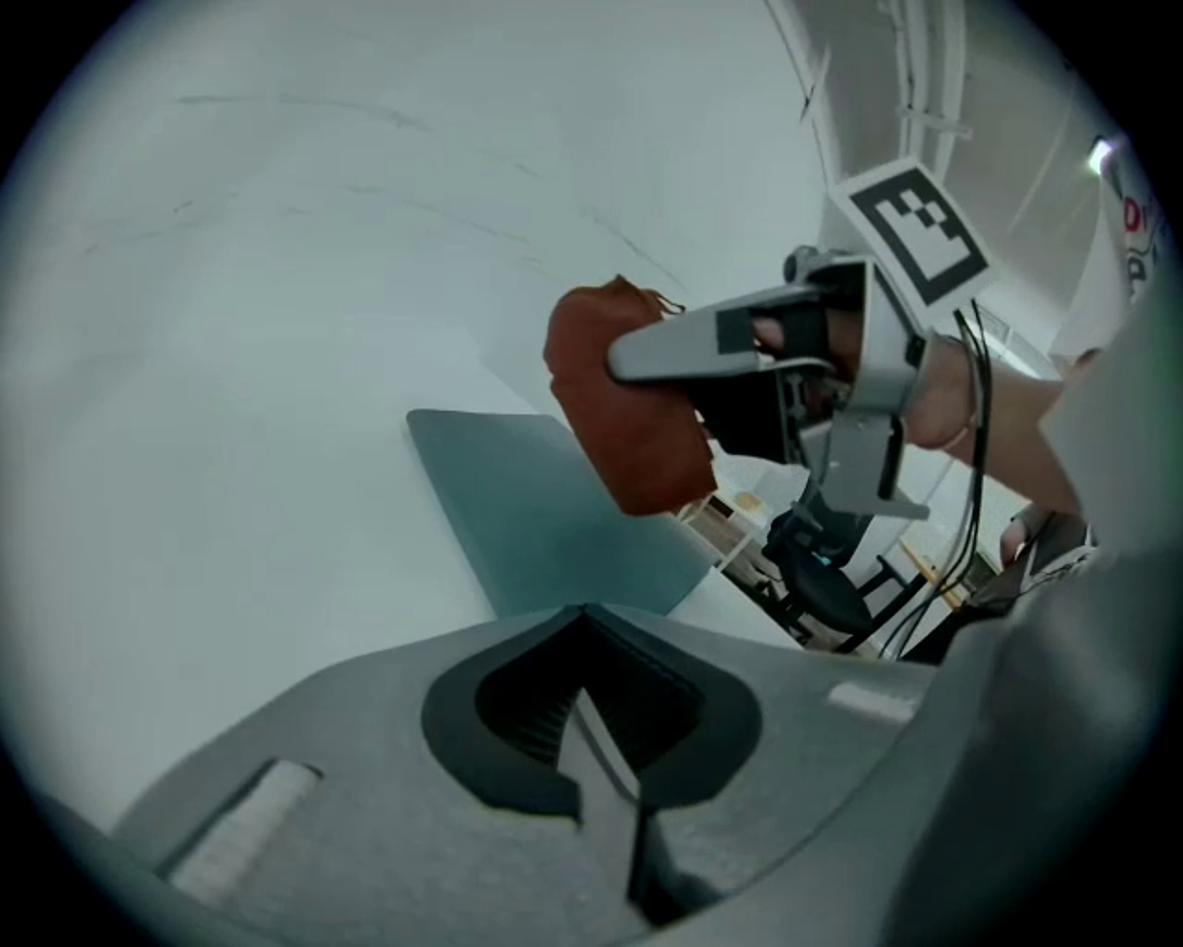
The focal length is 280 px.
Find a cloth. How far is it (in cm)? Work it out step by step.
Pixel: (642, 439)
Edge pixels: (566, 415), (675, 385)
Size in the image = √((675 - 566)² + (415 - 385)²) = 113 px
True size ≈ 6.5 cm
Distance from the camera = focal length · true size / size in the image = 280 · 6.5 / 113 = 16.1 cm
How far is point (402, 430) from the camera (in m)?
0.19
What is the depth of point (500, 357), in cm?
46.3
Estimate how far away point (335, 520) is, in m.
0.11
